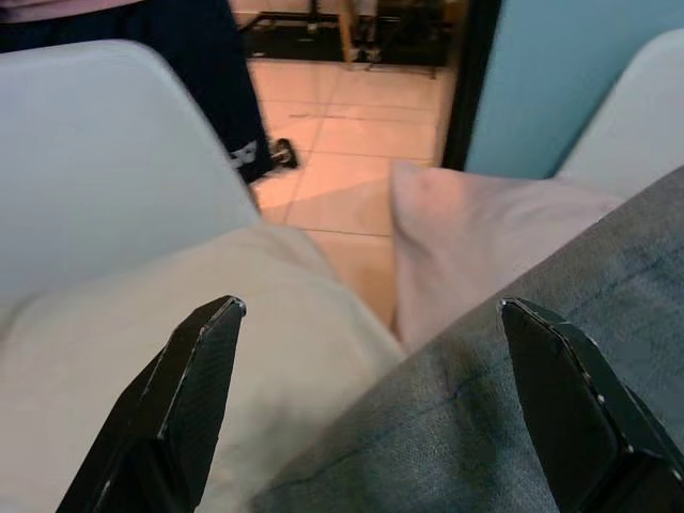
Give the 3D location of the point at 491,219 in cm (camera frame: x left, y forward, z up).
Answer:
(-18.5, 55.3, 4.6)

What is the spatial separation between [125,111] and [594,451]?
0.606 metres

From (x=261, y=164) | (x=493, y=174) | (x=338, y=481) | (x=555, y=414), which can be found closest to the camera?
(x=555, y=414)

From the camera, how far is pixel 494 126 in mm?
605

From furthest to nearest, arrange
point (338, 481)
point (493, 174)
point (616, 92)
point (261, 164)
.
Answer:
point (261, 164), point (493, 174), point (616, 92), point (338, 481)

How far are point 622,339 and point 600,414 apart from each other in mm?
42

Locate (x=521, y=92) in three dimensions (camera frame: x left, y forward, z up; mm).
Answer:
(-231, 571, 215)

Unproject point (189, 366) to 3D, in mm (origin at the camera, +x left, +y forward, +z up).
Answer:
(29, 80, -20)

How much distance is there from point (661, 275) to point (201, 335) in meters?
0.112

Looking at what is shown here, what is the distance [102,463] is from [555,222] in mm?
553

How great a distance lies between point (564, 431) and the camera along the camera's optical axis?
0.081 metres

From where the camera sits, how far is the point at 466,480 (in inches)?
4.60

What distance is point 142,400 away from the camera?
0.073 metres

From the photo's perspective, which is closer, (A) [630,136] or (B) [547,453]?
(B) [547,453]

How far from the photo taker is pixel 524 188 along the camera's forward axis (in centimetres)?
57.2

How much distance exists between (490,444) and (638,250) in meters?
0.064

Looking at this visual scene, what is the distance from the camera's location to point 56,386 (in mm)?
415

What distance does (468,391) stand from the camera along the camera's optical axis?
0.121 m

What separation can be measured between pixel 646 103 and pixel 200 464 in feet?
2.039

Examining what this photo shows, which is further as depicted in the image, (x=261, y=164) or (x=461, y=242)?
(x=261, y=164)

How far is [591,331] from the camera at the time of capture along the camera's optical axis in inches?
4.31

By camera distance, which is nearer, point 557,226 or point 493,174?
point 557,226

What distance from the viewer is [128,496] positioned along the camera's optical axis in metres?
0.064
